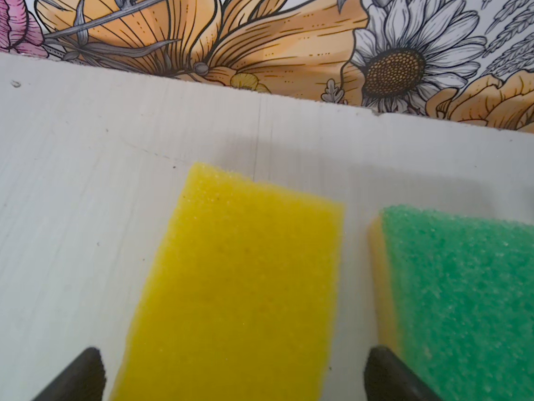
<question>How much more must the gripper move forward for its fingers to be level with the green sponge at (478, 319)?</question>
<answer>17 millimeters</answer>
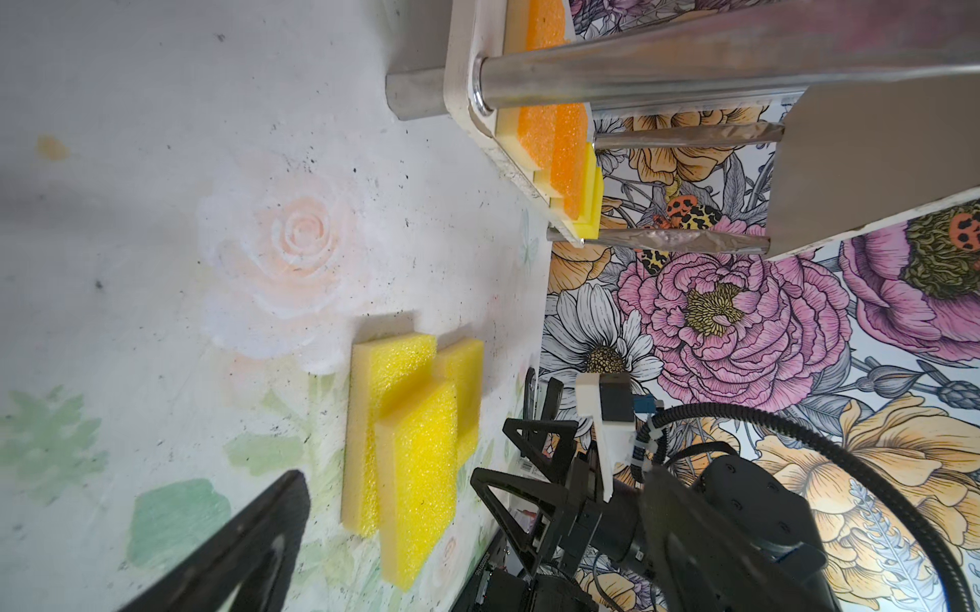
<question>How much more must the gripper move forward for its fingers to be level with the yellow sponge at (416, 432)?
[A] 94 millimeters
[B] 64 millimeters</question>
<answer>A</answer>
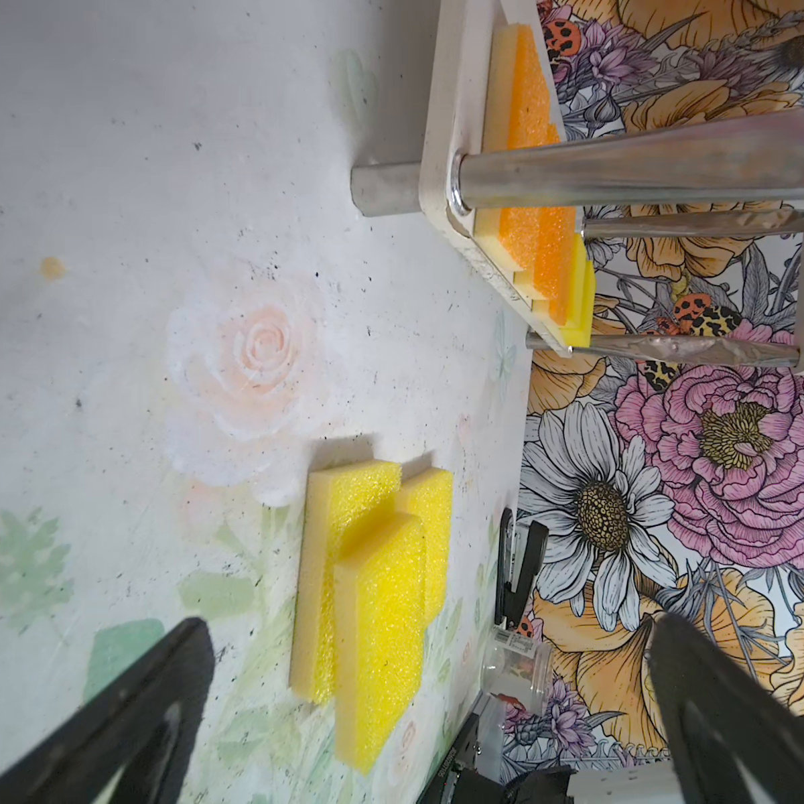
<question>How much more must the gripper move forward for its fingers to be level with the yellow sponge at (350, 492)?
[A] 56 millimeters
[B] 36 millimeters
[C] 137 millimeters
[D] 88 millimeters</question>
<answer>C</answer>
